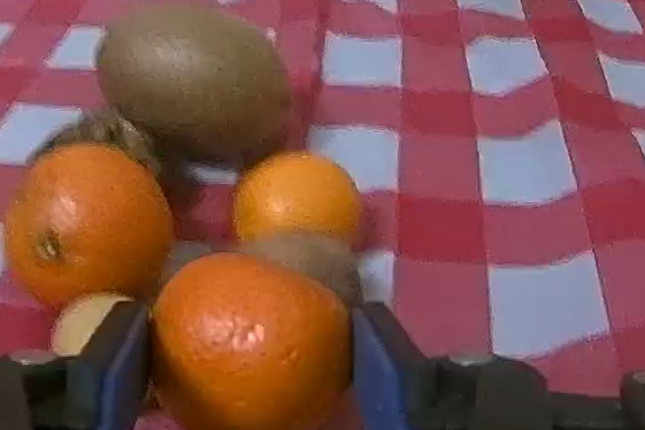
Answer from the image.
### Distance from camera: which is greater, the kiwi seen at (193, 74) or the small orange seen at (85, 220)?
The kiwi

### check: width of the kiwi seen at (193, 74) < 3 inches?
Yes

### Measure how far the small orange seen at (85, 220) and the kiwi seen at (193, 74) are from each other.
2.6 inches

